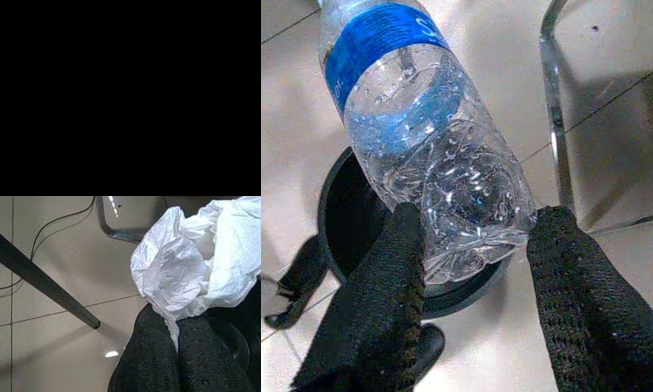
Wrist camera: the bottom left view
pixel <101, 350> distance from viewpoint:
75.3cm
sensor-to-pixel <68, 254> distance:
87.8cm
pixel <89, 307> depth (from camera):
80.4cm
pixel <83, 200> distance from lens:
94.4cm
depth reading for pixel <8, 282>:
88.3cm
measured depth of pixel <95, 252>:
86.5cm
